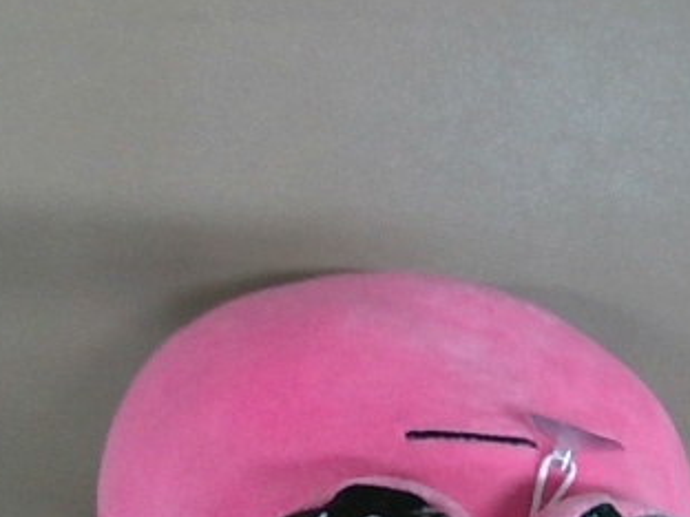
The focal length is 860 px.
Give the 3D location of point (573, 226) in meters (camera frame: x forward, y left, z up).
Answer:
(0.324, -0.088, 0.012)

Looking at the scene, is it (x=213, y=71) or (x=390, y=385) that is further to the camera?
(x=213, y=71)

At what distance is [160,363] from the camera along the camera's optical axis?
281 mm

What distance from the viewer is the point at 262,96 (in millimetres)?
325

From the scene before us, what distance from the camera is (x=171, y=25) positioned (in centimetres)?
32.5

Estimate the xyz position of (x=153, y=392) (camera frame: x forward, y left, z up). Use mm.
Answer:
(270, 59, -42)

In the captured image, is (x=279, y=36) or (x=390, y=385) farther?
(x=279, y=36)

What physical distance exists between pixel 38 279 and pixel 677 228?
0.244 m

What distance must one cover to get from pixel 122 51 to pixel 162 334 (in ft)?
0.341

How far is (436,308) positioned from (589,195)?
9.1 centimetres

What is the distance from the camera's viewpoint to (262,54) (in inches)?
12.76

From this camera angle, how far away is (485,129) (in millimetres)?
323

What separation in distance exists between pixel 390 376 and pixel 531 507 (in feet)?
0.185

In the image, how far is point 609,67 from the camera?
0.319 m

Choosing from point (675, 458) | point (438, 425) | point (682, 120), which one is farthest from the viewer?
point (682, 120)

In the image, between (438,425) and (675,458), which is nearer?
(438,425)

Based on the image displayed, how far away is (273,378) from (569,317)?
134mm

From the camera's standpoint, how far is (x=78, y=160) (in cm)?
33.0

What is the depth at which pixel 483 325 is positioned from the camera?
26.5 cm

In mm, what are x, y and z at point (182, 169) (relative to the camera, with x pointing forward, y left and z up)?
(329, 59, 32)

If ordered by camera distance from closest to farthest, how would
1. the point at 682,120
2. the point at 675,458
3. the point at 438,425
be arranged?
the point at 438,425 < the point at 675,458 < the point at 682,120

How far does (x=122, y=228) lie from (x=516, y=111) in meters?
0.153

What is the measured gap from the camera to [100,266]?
1.093 ft
